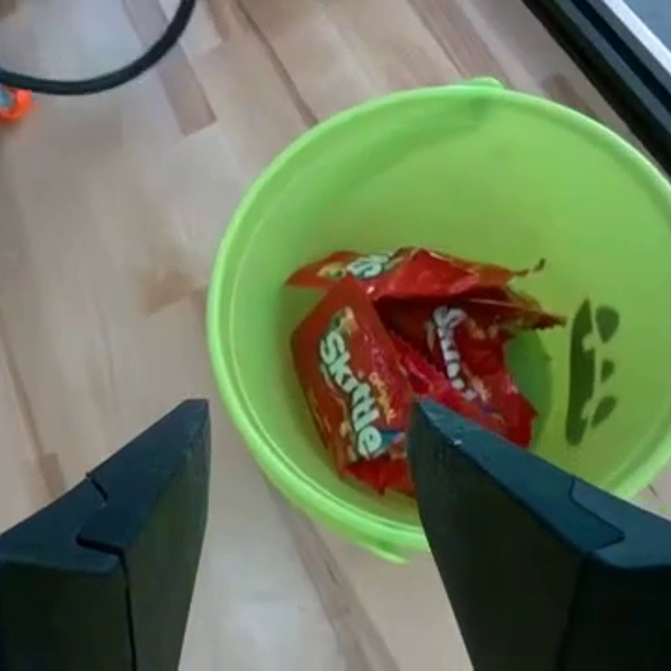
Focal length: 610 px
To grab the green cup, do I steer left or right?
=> Right
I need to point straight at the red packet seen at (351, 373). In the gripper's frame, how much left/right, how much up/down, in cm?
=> Right 2.0 cm, down 3.6 cm
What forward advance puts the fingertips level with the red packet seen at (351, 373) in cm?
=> 10.7 cm
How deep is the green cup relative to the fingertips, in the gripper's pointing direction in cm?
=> 13.8 cm
